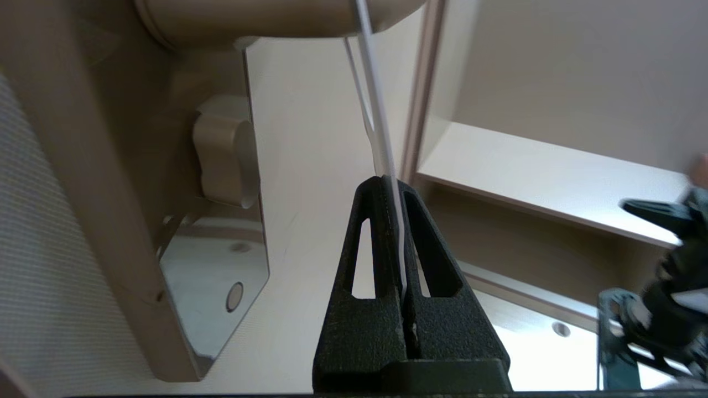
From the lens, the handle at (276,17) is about 3 in away.
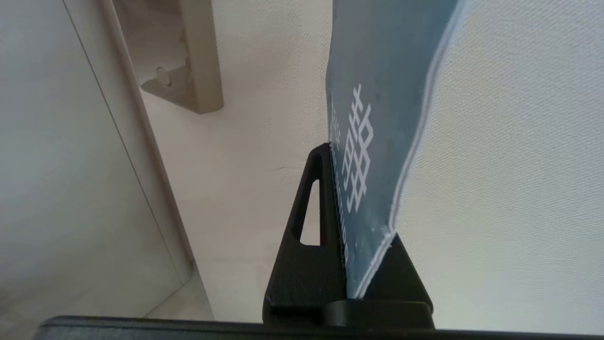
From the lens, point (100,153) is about 24 in away.
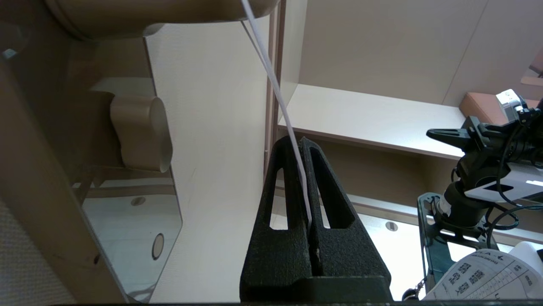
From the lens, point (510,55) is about 46 in away.
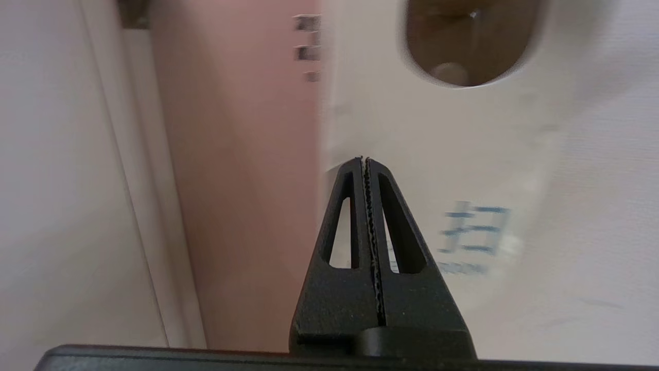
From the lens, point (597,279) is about 8 in away.
